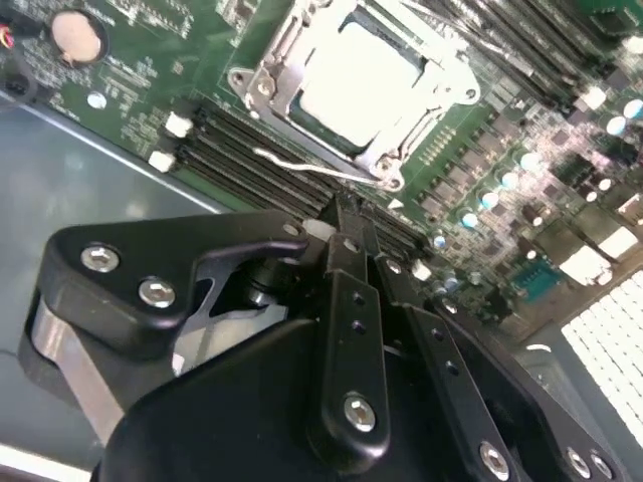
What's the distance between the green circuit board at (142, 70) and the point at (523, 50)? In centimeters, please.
roughly 17.3 centimeters
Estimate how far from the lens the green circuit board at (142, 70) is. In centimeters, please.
roughly 18.2 centimeters
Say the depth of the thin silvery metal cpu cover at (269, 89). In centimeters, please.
roughly 18.1 centimeters
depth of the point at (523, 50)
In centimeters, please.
roughly 17.6 centimeters
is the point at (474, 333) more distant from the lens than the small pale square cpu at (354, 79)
no
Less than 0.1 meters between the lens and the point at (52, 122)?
no
